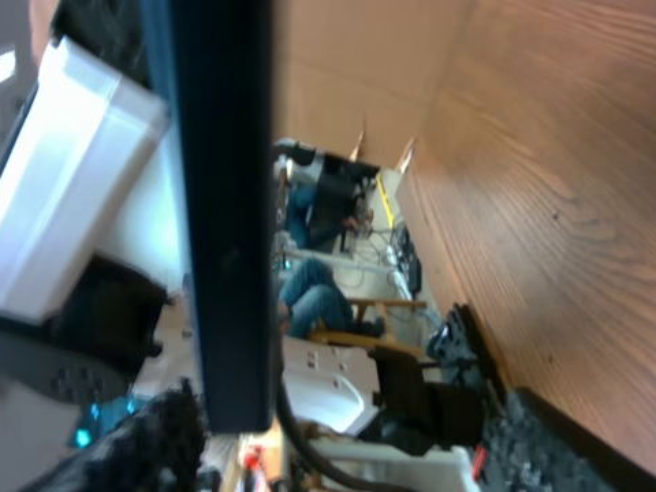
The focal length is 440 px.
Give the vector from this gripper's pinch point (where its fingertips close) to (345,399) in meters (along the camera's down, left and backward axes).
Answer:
(0.096, -0.008, -0.280)

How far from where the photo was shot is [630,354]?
0.330 m

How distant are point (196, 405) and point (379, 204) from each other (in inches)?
140.53

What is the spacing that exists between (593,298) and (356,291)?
2.819 meters

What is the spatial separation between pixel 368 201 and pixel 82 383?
344.7 centimetres

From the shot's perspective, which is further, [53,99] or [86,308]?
[86,308]

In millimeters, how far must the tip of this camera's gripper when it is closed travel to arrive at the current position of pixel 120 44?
174

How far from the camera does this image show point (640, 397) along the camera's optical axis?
316mm

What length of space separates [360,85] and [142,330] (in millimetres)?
616

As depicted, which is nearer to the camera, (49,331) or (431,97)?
(49,331)

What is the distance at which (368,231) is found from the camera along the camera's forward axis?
11.743 ft

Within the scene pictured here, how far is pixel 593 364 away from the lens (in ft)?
1.190

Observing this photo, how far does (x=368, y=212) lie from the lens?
3.656m

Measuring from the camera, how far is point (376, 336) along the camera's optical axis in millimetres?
2174

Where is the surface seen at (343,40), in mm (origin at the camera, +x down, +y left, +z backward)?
(-355, -28, -760)

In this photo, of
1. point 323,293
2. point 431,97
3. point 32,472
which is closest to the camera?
point 431,97

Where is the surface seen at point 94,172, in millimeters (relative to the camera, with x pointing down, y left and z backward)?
(-36, 114, -226)

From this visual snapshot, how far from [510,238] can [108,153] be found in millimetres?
435

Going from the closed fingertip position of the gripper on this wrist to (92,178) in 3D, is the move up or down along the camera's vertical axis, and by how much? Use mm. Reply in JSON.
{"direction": "up", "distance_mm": 68}

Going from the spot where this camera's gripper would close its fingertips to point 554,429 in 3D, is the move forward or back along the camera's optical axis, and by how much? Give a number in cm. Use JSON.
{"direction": "back", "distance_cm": 2.5}

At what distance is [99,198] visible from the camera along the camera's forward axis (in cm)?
23.5

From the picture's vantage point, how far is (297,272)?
7.047ft

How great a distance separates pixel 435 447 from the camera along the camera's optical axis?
418 millimetres

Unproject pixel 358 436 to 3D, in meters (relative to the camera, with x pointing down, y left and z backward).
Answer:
(0.170, -0.028, -0.394)

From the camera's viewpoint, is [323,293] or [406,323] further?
[406,323]

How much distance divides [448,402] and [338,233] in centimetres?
314.3

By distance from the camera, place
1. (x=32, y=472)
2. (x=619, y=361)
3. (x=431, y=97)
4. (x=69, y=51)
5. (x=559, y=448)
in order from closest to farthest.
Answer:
(x=559, y=448)
(x=69, y=51)
(x=619, y=361)
(x=431, y=97)
(x=32, y=472)
